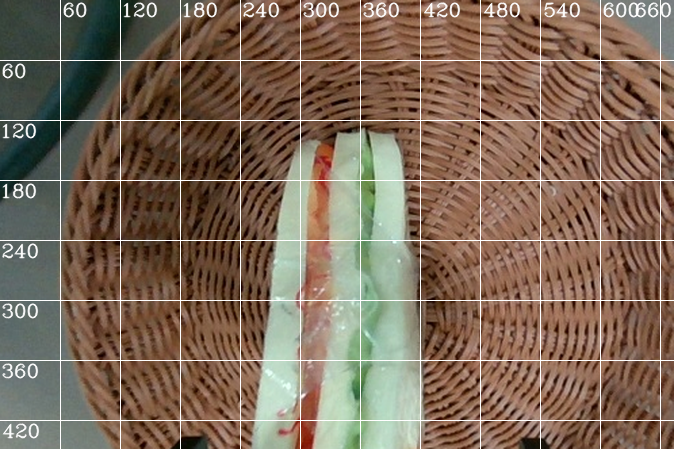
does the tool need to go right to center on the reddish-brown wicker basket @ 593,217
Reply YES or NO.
YES
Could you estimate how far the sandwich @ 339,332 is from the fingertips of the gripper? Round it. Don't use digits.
Four centimetres
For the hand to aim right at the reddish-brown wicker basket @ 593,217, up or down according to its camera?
Up
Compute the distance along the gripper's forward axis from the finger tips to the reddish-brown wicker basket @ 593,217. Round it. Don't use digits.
Eight centimetres
